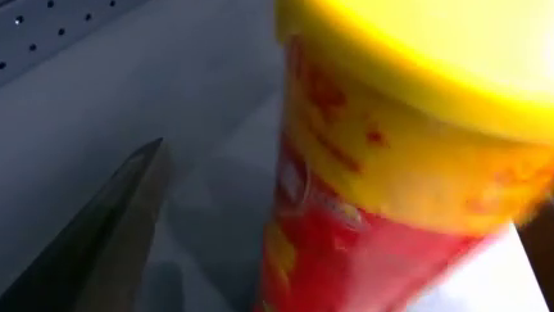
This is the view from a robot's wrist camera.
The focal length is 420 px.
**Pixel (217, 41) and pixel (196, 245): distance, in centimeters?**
Roughly 18.5cm.

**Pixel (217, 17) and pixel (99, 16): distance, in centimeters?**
Roughly 9.6cm.

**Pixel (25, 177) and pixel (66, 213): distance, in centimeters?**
Roughly 3.9cm.

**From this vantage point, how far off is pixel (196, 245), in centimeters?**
It's about 24.9cm away.

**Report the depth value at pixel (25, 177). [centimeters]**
Maybe 26.9cm.

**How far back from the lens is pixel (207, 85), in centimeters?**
Close to 32.9cm.

